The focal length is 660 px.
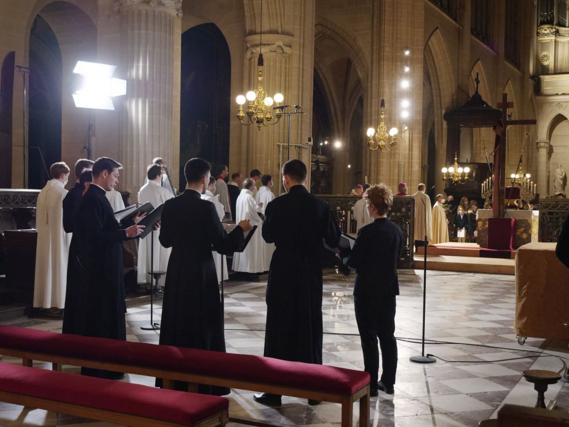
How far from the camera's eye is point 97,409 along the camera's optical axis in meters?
3.14

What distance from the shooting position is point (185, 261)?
4.36 m

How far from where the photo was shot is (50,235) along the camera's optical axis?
284 inches

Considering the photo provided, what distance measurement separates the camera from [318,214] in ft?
14.4

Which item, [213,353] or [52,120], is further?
[52,120]

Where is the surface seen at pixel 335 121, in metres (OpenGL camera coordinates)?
(2.14, 3.85, -27.62)

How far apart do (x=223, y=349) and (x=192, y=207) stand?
98 centimetres

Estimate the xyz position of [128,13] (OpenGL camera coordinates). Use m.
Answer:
(-2.40, 3.08, -10.18)

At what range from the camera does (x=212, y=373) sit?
12.1 ft

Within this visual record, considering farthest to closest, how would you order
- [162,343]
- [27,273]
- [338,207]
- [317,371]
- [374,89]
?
1. [374,89]
2. [338,207]
3. [27,273]
4. [162,343]
5. [317,371]

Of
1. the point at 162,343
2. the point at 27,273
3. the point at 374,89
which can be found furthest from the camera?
the point at 374,89

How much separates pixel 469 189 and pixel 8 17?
17.8 metres

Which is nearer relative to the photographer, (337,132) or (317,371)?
(317,371)

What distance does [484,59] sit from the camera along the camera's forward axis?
30.2 meters

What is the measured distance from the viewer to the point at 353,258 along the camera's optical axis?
4615mm

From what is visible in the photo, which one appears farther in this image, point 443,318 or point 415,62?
point 415,62

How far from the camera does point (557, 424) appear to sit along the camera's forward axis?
1784 millimetres

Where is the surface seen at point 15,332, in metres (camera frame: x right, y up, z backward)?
(-1.78, -0.79, -4.35)

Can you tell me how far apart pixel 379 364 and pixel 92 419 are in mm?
2648

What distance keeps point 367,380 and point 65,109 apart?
36.1 ft

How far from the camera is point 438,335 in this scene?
685cm

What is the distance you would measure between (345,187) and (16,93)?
17598 mm

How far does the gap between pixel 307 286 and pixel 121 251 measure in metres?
1.52
